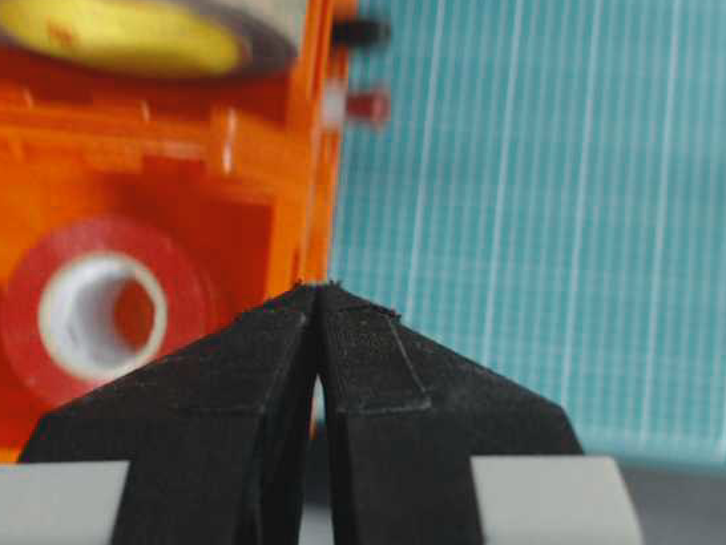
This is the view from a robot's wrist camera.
Q1. Depth reading at the point at (x=315, y=258) in centimetres? Roughly is fine.
A1. About 36 cm

Q2. How far does the tape located at (x=103, y=311) lie from the point of view of this shot in centimetres? Roughly is fine.
A2. About 28 cm

Q3. Need to know if the point at (x=617, y=271) is further from the camera than the point at (x=69, y=289).
A3. Yes

